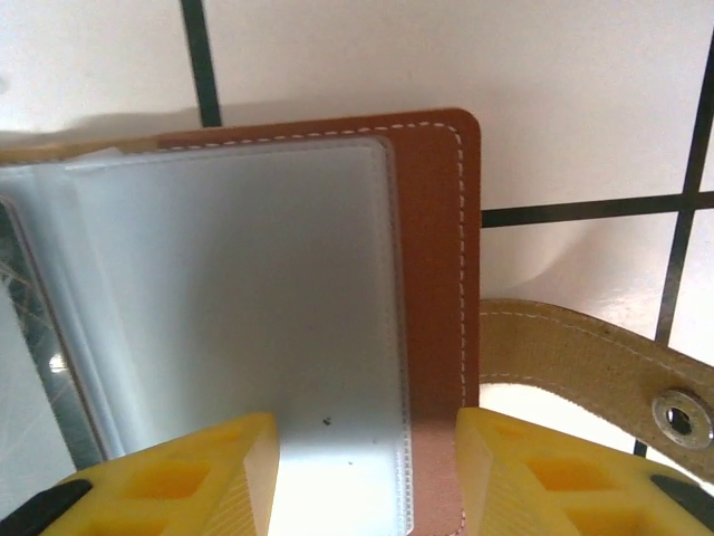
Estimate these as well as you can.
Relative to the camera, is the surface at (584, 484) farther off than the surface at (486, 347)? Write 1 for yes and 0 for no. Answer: 0
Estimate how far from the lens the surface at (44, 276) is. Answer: Around 83 mm.
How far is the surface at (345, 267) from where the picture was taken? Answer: Around 83 mm.
